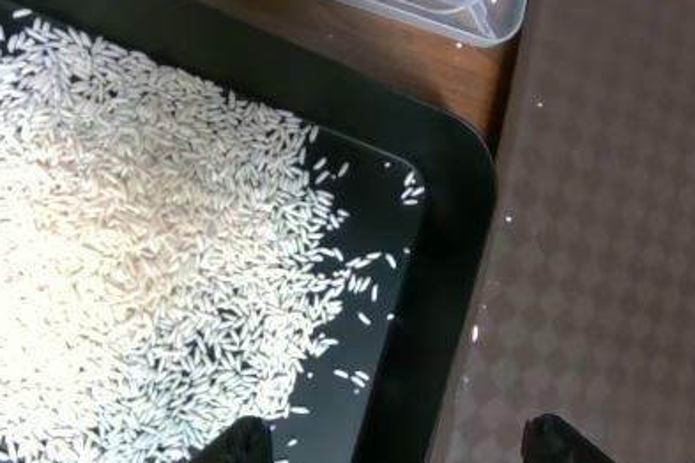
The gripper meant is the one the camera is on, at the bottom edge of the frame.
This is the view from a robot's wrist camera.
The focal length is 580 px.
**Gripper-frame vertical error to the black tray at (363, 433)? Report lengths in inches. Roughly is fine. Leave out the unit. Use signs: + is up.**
-4

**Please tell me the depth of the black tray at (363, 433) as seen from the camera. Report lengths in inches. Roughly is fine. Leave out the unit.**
9

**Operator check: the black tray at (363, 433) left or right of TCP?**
left

